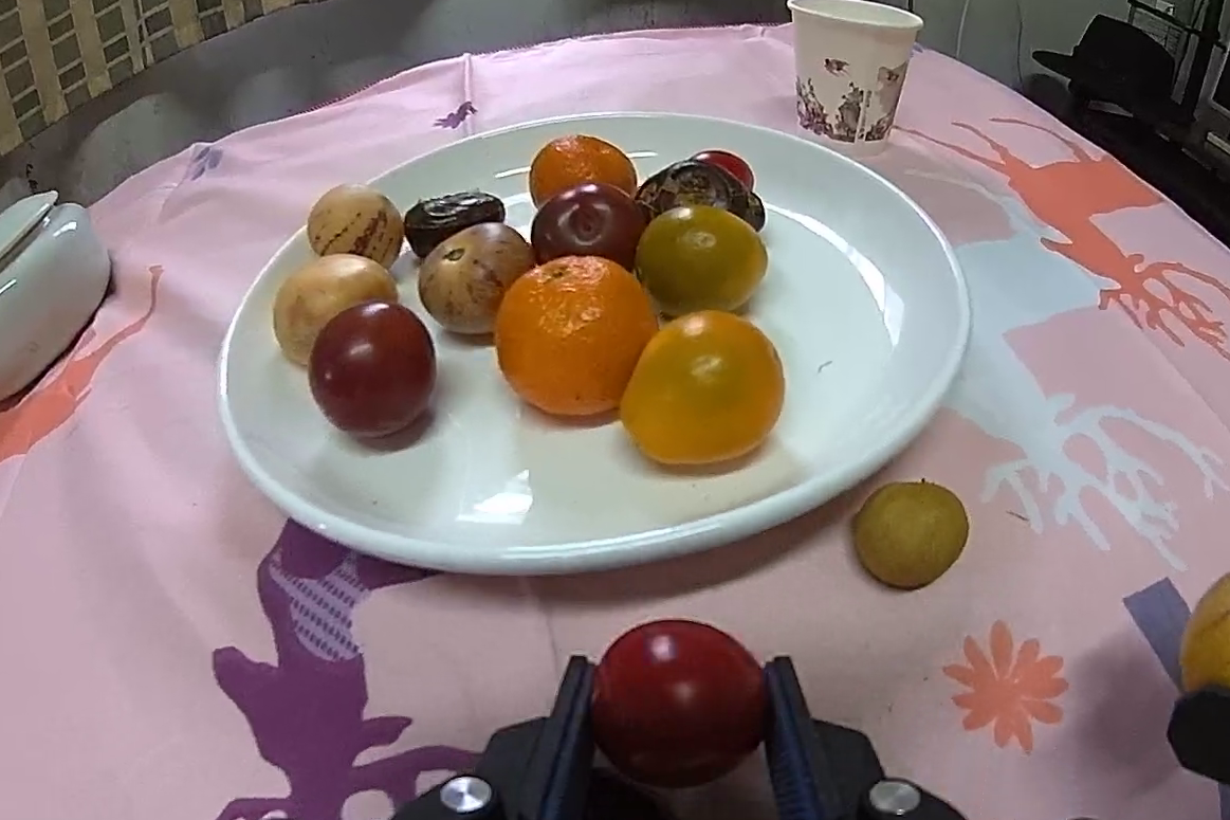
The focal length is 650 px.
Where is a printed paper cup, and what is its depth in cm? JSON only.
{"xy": [849, 43], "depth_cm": 25.4}
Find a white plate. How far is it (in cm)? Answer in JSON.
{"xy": [862, 302], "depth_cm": 21.8}
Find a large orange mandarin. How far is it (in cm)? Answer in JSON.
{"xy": [573, 325], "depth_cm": 16.2}
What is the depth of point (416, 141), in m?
0.324
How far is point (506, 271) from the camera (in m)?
0.190
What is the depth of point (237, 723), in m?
0.134
